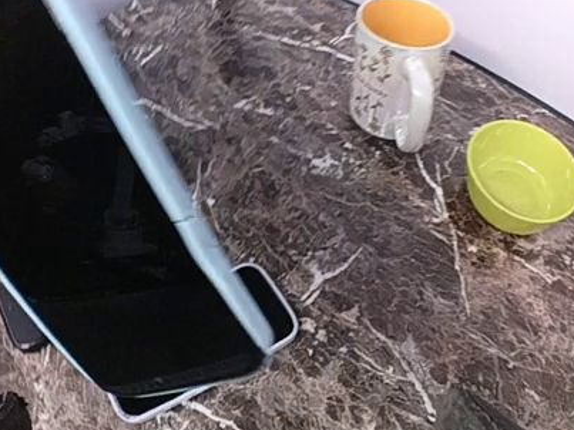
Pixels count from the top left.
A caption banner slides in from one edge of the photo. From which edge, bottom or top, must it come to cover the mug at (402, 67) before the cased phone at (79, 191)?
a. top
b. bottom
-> a. top
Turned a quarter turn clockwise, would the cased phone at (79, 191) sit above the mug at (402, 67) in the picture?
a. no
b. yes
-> b. yes
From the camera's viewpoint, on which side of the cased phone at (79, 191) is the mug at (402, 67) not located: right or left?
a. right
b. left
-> b. left
